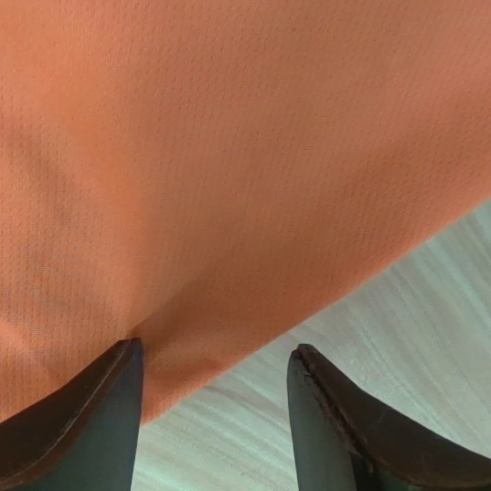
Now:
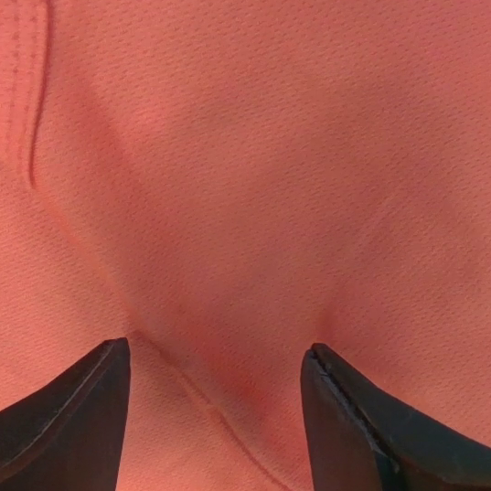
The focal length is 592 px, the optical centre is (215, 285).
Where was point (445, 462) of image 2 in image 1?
on the gripper
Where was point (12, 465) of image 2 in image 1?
on the gripper
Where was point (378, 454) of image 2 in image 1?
on the gripper
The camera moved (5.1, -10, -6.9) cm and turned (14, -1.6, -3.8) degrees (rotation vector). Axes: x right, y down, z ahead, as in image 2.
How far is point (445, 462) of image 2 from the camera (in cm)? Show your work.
Same point in image 1: it moves with the camera, so can't triangulate
Estimated depth ≈ 7.4 cm
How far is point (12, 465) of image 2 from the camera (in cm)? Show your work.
Same point in image 1: it moves with the camera, so can't triangulate
Estimated depth ≈ 7.3 cm
